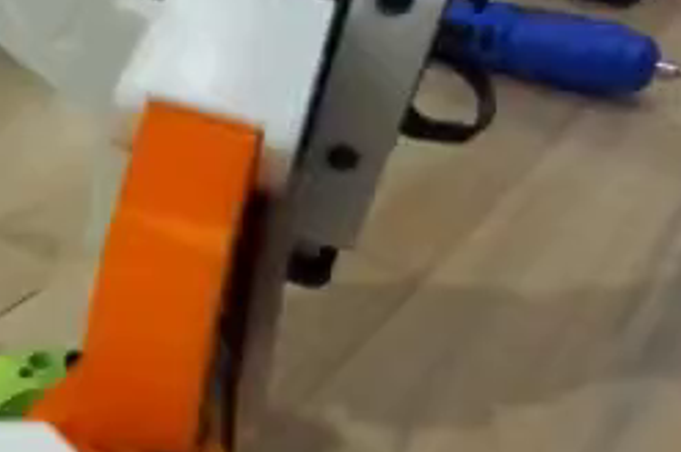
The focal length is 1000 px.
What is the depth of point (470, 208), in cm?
54.2
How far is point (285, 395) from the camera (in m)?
0.418
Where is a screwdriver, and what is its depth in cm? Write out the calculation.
Location: (577, 53)
Edges: (560, 87), (573, 14)
Apparent size = sqrt((573 - 560)^2 + (87 - 14)^2) = 74 px
Actual size ≈ 4.7 cm
Distance from the camera = focal length * actual size / apparent size = 1000 * 4.7 / 74 = 63.5 cm
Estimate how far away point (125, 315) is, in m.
0.144
